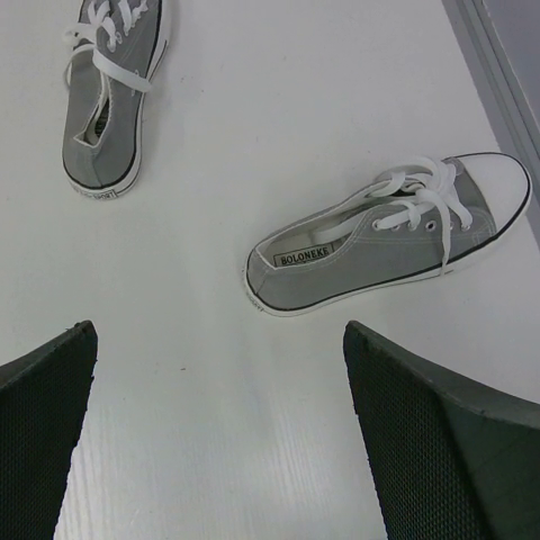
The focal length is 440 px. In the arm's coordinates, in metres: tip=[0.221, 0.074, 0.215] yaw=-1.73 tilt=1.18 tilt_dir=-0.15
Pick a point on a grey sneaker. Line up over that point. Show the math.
Grey sneaker: at (429, 216)
Where the gripper would land: (222, 378)
Error right in the picture ≈ 0.153 m
Error up in the picture ≈ 0.111 m
Picture right, in the arm's axes = (cos(yaw), sin(yaw)) = (cos(-1.73), sin(-1.73)) = (-0.159, -0.987)
Picture up, in the arm's axes = (-sin(yaw), cos(yaw)) = (0.987, -0.159)
Move = error right × picture right + error up × picture up = 0.153 × (-0.159, -0.987) + 0.111 × (0.987, -0.159) = (0.085, -0.169) m
Goal = tip + move = (0.221, 0.074) + (0.085, -0.169) = (0.306, -0.095) m
Distance to move = √(0.085² + (-0.169)²) = 0.189 m
Lined up already (within 0.02 m)? 0.189 ≥ 0.02, so no
